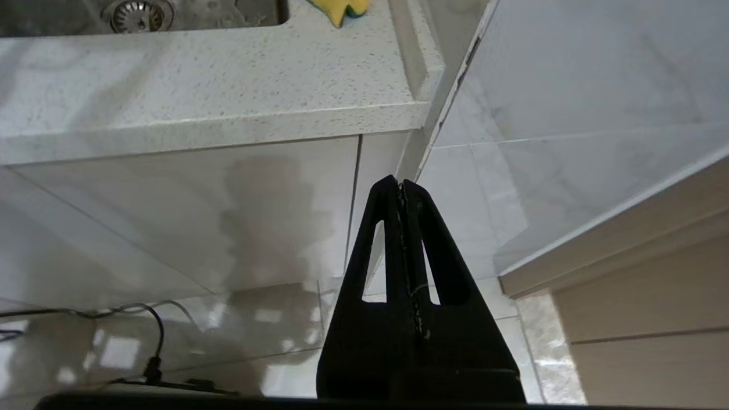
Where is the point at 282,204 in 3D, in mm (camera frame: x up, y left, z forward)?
(0, 119, 546)

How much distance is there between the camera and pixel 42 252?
0.584 m

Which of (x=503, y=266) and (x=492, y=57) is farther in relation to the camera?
(x=503, y=266)

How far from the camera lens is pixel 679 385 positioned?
0.748m

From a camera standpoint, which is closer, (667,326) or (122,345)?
(667,326)

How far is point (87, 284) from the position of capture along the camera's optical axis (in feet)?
2.676

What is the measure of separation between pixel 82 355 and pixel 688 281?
1465mm

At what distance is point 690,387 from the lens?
0.726m

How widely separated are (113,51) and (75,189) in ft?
0.594

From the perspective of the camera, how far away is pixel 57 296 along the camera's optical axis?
33.94 inches

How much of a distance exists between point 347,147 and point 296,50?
0.114m

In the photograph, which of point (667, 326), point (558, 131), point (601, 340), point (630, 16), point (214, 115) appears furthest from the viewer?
point (601, 340)

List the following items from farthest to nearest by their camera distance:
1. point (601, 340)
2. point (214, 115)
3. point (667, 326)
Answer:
point (601, 340), point (667, 326), point (214, 115)

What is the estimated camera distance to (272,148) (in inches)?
15.12

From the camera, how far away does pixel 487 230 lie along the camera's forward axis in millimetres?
715

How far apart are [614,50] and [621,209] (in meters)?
0.510

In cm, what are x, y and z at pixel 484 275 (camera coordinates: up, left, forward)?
(-21.8, -36.6, 114.9)

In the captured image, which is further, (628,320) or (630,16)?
(628,320)

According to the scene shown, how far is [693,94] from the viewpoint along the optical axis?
0.361 metres

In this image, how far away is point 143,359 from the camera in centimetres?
105.0

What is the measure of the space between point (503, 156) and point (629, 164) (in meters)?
0.222

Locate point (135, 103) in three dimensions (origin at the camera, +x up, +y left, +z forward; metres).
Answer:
(0.084, 0.190, 0.309)

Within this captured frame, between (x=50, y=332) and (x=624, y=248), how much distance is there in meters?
1.463
